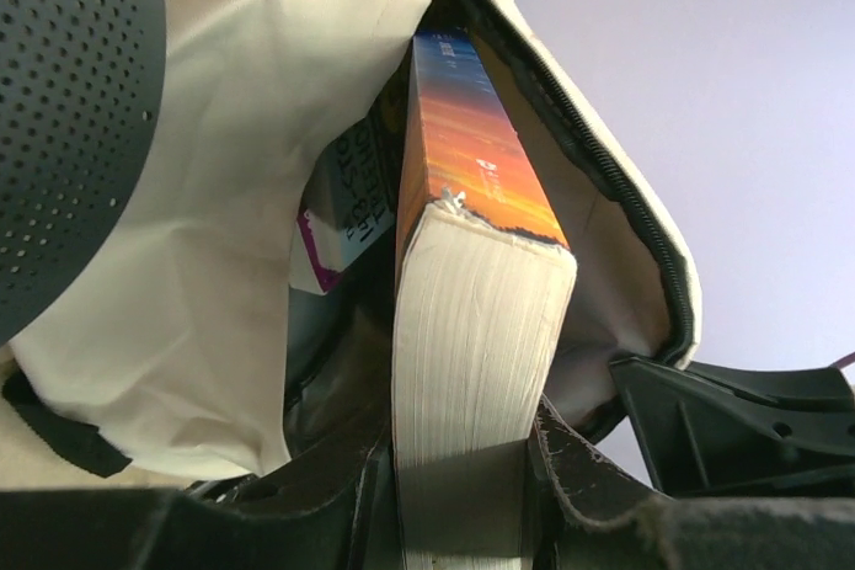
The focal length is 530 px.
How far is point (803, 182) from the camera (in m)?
0.648
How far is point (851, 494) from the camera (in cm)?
23.9
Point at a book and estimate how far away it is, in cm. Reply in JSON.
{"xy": [485, 259], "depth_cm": 8.3}
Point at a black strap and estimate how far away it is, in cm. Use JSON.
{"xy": [71, 437], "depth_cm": 22.7}
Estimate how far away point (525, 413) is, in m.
0.095
